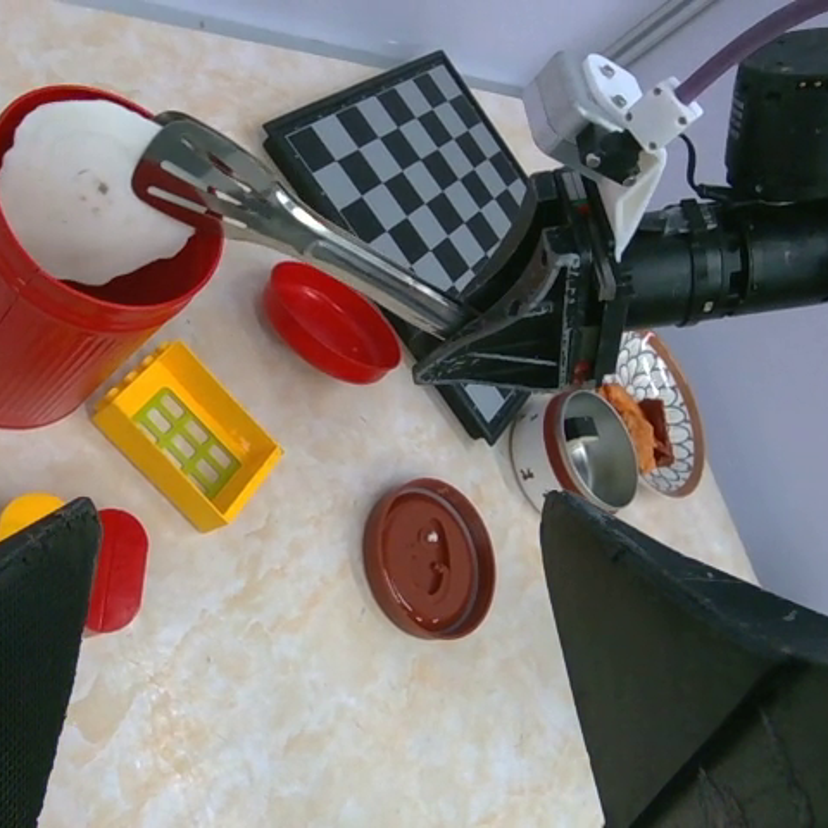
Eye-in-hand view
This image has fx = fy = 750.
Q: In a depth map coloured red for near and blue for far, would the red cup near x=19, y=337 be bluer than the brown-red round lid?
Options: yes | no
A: no
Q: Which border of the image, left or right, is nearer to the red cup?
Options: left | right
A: left
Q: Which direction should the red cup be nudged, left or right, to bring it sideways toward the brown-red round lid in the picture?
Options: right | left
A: right
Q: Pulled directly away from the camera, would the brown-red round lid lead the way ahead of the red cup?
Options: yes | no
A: yes
